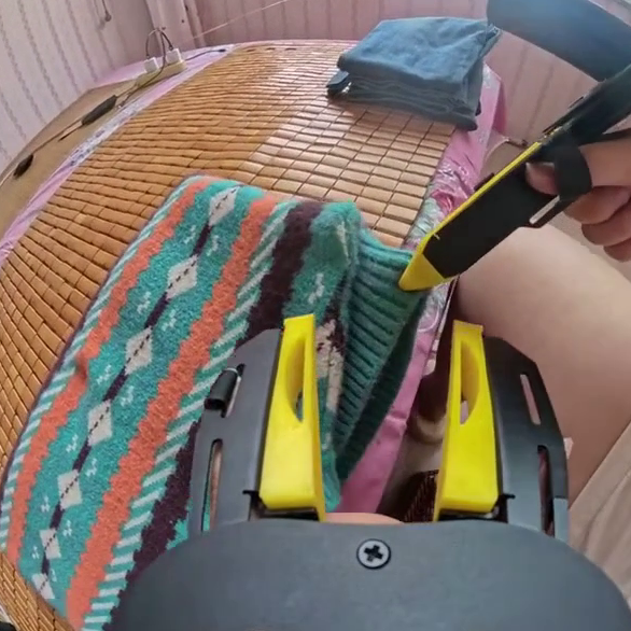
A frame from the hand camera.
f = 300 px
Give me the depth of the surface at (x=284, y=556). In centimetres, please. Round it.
Somewhere near 5 centimetres.

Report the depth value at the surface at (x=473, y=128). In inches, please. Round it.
18 inches or so.

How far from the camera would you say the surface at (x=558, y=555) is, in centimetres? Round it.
Roughly 3 centimetres from the viewpoint.

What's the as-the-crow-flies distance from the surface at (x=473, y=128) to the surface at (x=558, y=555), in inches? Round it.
Around 25 inches.

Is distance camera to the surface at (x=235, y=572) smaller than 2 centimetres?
no

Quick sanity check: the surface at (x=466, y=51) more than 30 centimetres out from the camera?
yes

